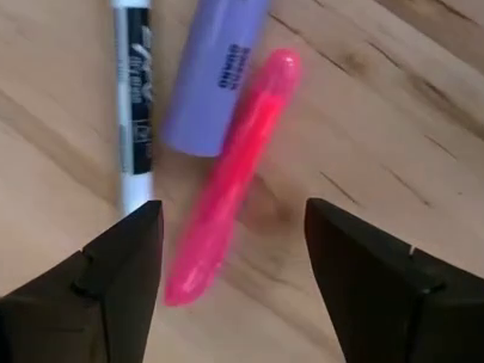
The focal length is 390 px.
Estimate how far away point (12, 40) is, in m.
0.130
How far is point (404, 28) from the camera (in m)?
0.098
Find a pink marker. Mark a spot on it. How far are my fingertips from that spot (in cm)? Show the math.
Where the fingertips would meet: pixel (239, 215), depth ≈ 10.9 cm
Pink marker: pixel (203, 245), depth ≈ 12.0 cm
Ahead = object depth - fingertip depth = 12.0 - 10.9 = 1.1 cm
Right of the fingertips ≈ -1.0 cm
Down from the fingertips ≈ 1.1 cm
Straight-line distance = √(ahead² + right² + down²) = √(1.1² + (-1.0)² + 1.1²) = 1.8 cm
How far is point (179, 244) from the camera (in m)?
0.132
